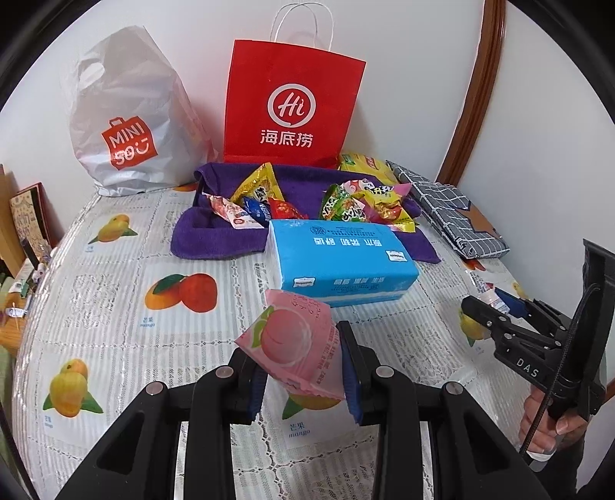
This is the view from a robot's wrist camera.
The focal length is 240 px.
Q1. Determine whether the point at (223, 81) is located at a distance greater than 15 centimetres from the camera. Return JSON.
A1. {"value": true}

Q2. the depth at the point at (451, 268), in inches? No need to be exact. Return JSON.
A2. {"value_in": 14}

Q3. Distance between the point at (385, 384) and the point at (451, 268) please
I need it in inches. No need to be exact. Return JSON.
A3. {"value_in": 14}

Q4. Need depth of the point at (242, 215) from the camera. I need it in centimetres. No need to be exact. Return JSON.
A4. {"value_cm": 28}

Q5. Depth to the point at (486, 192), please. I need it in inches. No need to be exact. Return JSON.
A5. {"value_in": 21}

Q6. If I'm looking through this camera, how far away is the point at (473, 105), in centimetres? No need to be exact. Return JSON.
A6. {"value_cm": 45}

